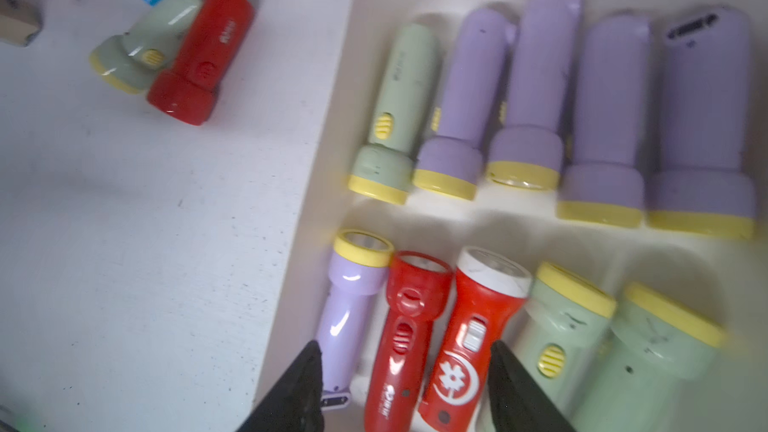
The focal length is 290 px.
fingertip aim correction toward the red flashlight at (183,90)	19.9 cm to the left, then 5.1 cm up
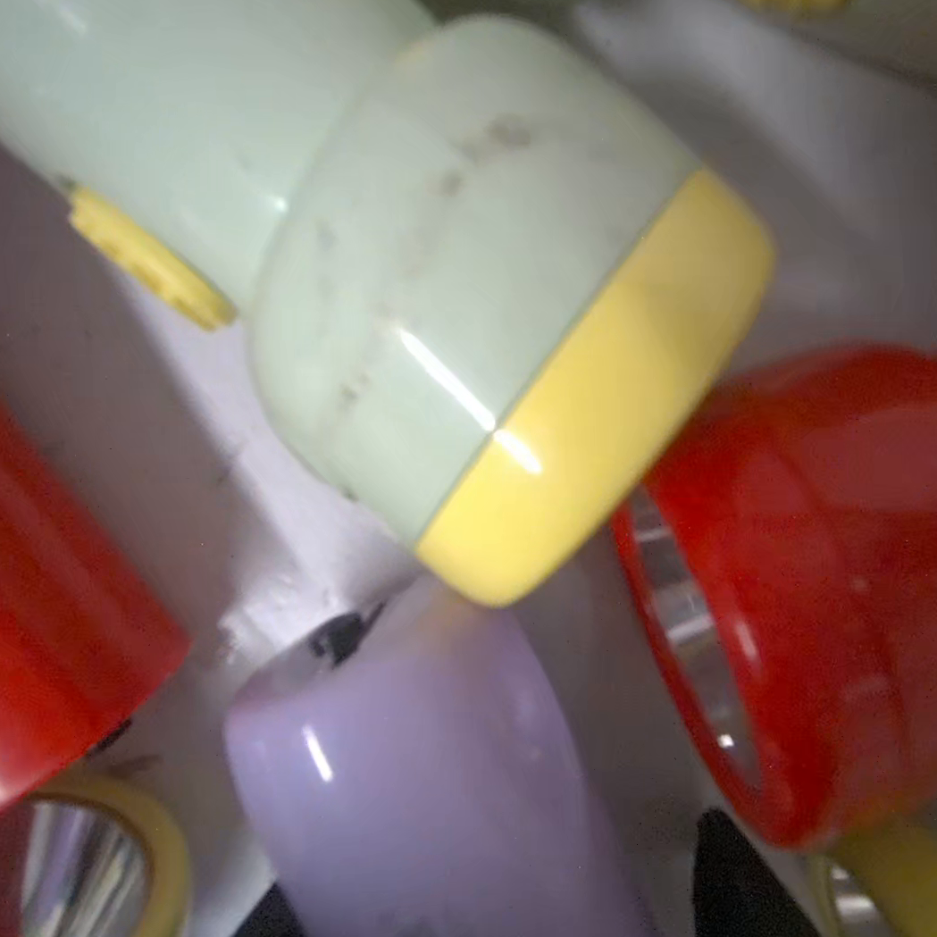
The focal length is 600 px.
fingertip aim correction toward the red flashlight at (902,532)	3.1 cm to the right, then 6.3 cm up
